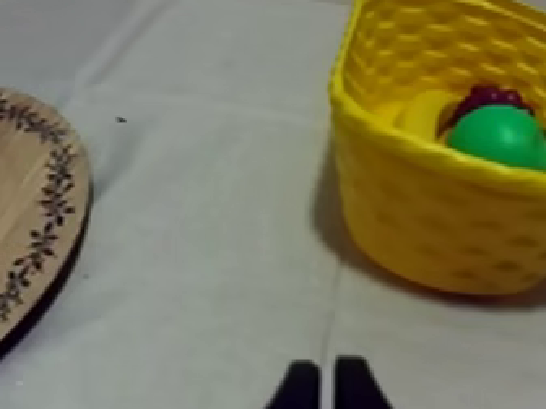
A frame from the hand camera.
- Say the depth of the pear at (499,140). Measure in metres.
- Depth: 0.340 m.
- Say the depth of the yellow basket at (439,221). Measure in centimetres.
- Around 30.7 cm.
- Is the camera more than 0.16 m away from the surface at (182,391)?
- yes
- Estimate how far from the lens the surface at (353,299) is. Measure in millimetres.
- About 349 mm from the camera.
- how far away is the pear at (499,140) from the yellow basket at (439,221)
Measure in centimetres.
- It's about 7.2 cm.
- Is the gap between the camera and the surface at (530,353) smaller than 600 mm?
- yes
